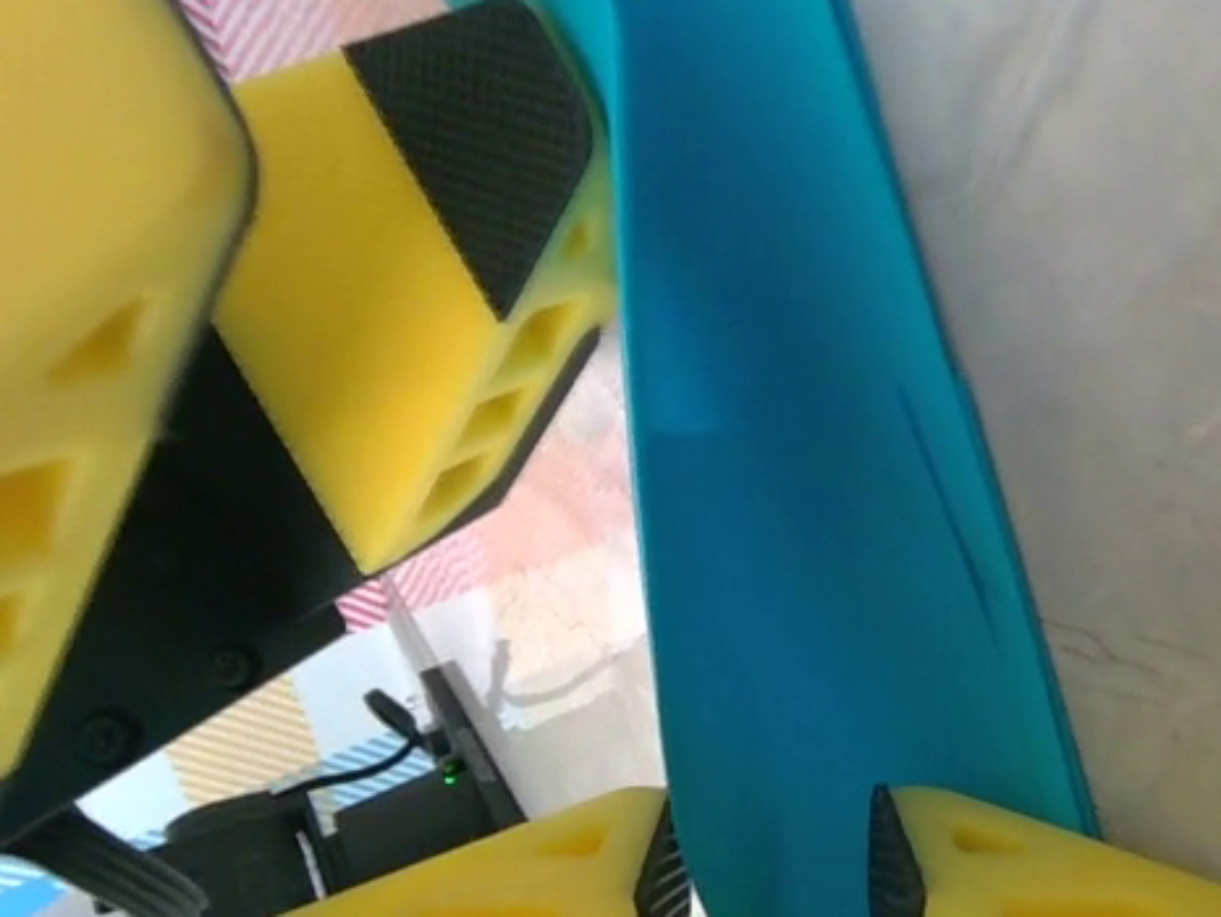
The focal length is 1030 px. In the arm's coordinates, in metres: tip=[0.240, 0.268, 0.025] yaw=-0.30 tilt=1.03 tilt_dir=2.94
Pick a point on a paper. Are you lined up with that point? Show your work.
Paper: pixel (779, 417)
Going straight down, the gripper lands at: (851, 800)
Offset right in the picture: about -0.016 m
Offset up in the picture: about 0.033 m
Picture right, in the arm's axes = (cos(yaw), sin(yaw)) = (cos(-0.30), sin(-0.30)) = (0.955, -0.296)
Picture up, in the arm's axes = (-sin(yaw), cos(yaw)) = (0.296, 0.955)
Move = offset right * picture right + offset up * picture up = -0.016 * (0.955, -0.296) + 0.033 * (0.296, 0.955) = (-0.006, 0.036) m
Goal = tip + move = (0.240, 0.268) + (-0.006, 0.036) = (0.234, 0.304) m
Distance to move = sqrt((-0.006)^2 + 0.036^2) = 0.036 m
Lined up (within 0.02 m)? 0.036 >= 0.02, so no
